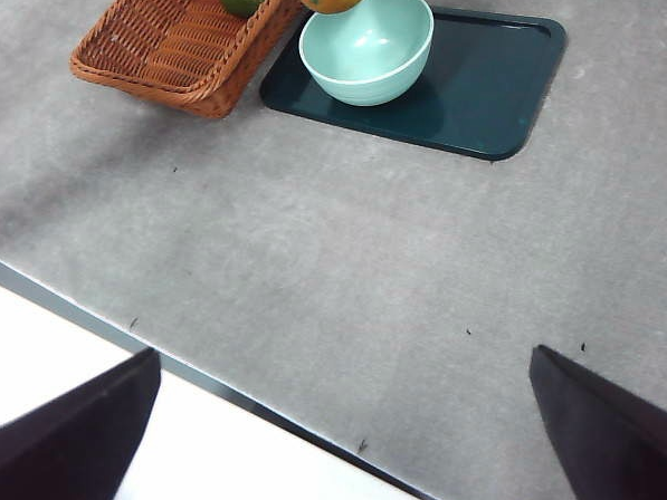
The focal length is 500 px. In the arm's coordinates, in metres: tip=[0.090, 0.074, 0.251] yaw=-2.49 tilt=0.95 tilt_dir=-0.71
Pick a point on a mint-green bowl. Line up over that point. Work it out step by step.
Mint-green bowl: pixel (364, 53)
Spot straight below the gripper: (446, 479)
Offset right in the image ≈ -0.038 m
Offset up in the image ≈ 0.380 m
Image right, in the arm's axes = (cos(yaw), sin(yaw)) = (cos(-2.49), sin(-2.49)) = (-0.795, -0.606)
Image up, in the arm's axes = (-sin(yaw), cos(yaw)) = (0.606, -0.795)
Move = offset right * image right + offset up * image up = -0.038 * (-0.795, -0.606) + 0.380 * (0.606, -0.795) = (0.260, -0.279) m
Goal = tip + move = (0.090, 0.074) + (0.260, -0.279) = (0.350, -0.205) m
Distance to move = sqrt(0.260^2 + (-0.279)^2) = 0.381 m
Lined up before the move (within 0.02 m)? 0.381 >= 0.02, so no
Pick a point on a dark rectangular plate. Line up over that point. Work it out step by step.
Dark rectangular plate: pixel (474, 101)
Spot straight below the gripper: (446, 479)
Offset right in the image ≈ 0.057 m
Offset up in the image ≈ 0.305 m
Image right, in the arm's axes = (cos(yaw), sin(yaw)) = (cos(-2.49), sin(-2.49)) = (-0.795, -0.606)
Image up, in the arm's axes = (-sin(yaw), cos(yaw)) = (0.606, -0.795)
Move = offset right * image right + offset up * image up = 0.057 * (-0.795, -0.606) + 0.305 * (0.606, -0.795) = (0.140, -0.277) m
Goal = tip + move = (0.090, 0.074) + (0.140, -0.277) = (0.230, -0.203) m
Distance to move = sqrt(0.140^2 + (-0.277)^2) = 0.310 m
Lined up before the move (within 0.02 m)? 0.310 >= 0.02, so no
